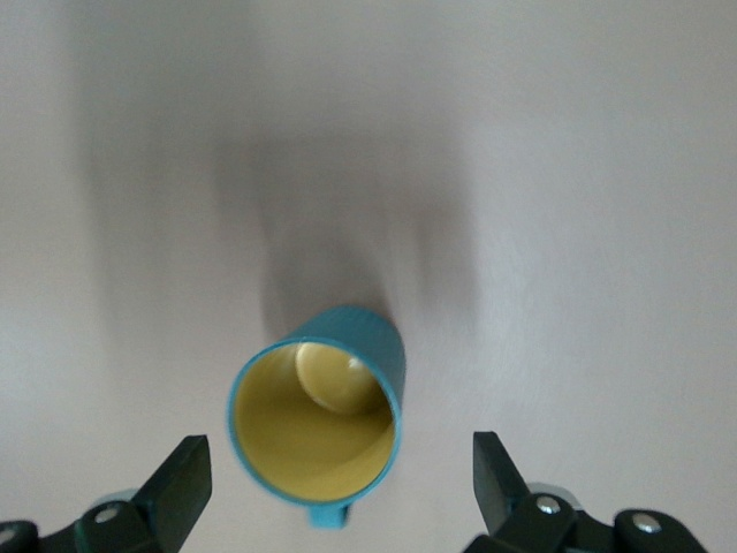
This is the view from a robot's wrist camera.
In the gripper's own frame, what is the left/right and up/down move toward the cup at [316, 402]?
23 mm to the left / 31 mm down.
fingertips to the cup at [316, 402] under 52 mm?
No.
